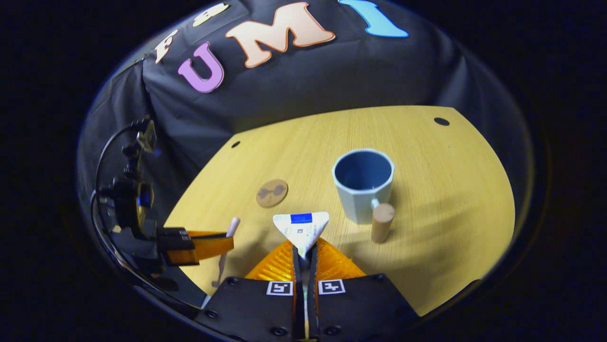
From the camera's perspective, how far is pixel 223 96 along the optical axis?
0.540m

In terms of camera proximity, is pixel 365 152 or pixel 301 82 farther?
pixel 301 82

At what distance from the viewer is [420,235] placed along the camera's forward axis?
0.160 meters

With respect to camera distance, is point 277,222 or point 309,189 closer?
point 277,222

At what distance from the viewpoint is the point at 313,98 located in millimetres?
519

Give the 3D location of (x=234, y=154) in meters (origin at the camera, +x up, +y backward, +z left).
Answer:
(0.104, -0.625, 0.311)

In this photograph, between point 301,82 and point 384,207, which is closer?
point 384,207

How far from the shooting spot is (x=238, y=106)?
58.8 centimetres

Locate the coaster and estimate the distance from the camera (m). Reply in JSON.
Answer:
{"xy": [272, 193], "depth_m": 0.351}

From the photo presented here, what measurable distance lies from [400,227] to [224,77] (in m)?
0.792

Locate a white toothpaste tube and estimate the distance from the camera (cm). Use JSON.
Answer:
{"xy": [301, 228], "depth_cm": 12.3}

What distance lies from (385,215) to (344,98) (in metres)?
0.527

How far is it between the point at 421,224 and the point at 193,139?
42.26 inches

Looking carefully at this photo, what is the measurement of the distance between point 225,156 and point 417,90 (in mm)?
882

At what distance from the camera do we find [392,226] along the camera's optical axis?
7.59 inches

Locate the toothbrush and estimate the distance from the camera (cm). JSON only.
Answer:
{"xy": [233, 226], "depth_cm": 22.9}

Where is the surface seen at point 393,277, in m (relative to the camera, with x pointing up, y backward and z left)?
(-0.160, -0.134, -0.124)

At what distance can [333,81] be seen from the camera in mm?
441

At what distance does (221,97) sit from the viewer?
54.3 cm

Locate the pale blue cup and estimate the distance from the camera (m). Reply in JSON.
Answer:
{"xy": [363, 185], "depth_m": 0.240}

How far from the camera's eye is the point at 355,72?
388mm

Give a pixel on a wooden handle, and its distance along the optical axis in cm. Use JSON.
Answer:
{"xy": [382, 222], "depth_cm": 12.2}
